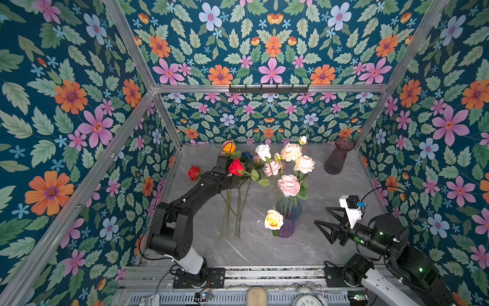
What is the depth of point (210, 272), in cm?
76.0
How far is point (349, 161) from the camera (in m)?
1.147
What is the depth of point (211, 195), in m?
0.617
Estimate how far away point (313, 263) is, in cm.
79.1
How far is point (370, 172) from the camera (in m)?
1.137
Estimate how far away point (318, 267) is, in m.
0.782
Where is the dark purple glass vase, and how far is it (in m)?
(334, 165), 1.078 m
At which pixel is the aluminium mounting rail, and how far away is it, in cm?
(301, 276), 76.7 cm
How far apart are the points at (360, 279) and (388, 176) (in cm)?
57.9
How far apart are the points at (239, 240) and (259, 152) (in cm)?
46.1
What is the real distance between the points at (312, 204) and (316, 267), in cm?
29.2
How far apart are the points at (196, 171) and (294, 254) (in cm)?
66.2
